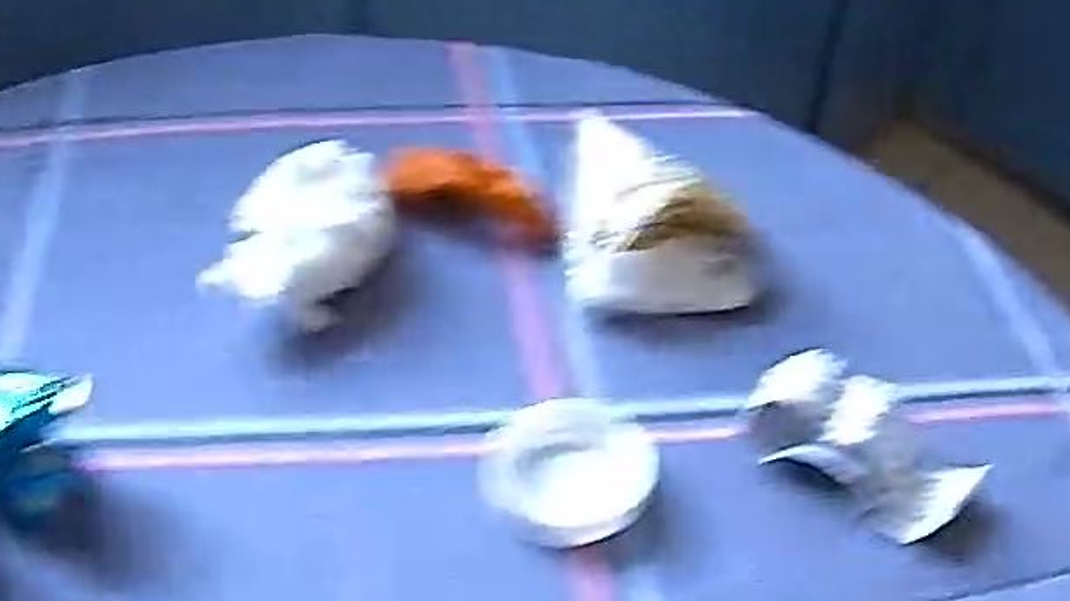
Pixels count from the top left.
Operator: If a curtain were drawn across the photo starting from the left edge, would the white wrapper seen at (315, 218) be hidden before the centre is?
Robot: Yes
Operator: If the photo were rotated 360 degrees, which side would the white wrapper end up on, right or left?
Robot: Left
